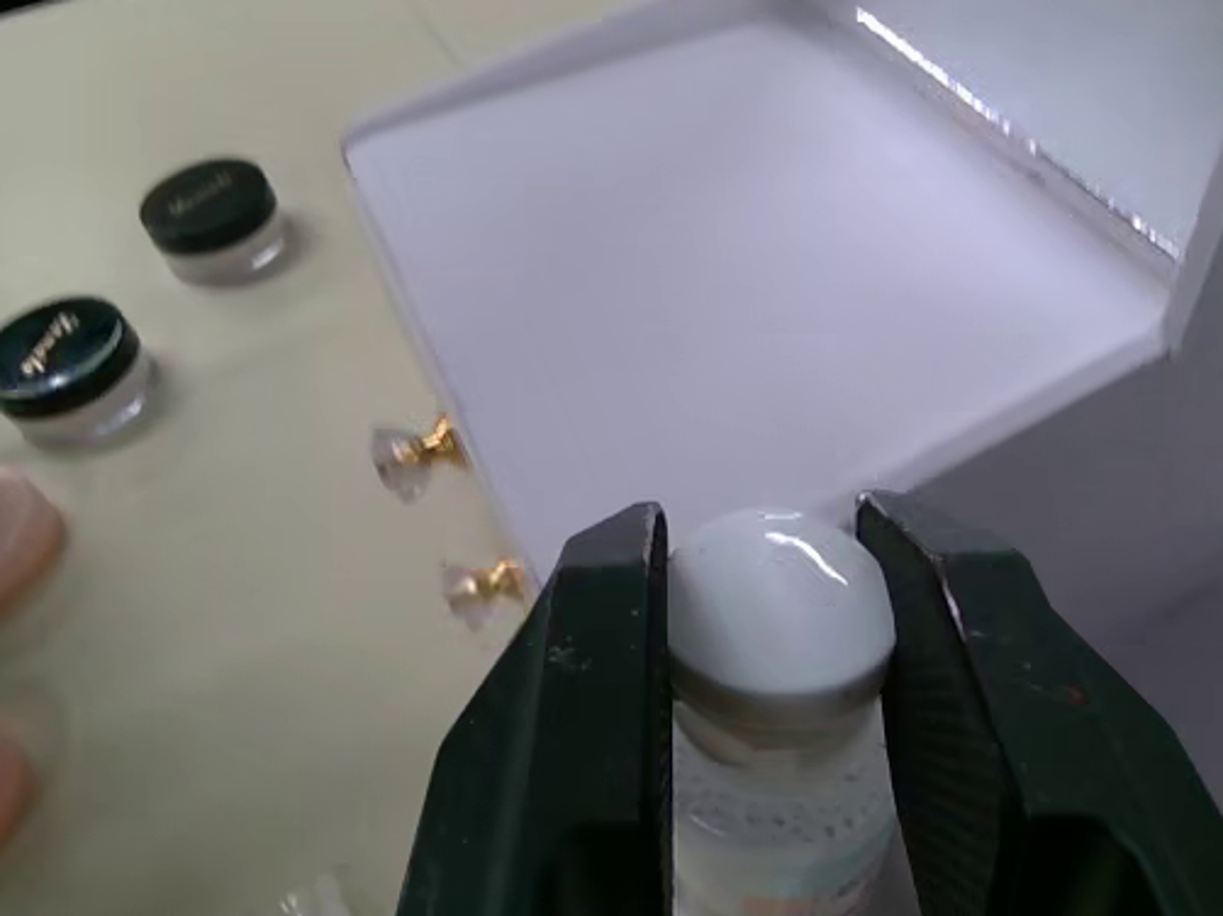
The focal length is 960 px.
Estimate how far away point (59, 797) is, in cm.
25.6
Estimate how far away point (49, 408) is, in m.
0.33
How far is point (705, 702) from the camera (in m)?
0.08
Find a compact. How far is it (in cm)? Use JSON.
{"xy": [64, 366], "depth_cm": 33.1}
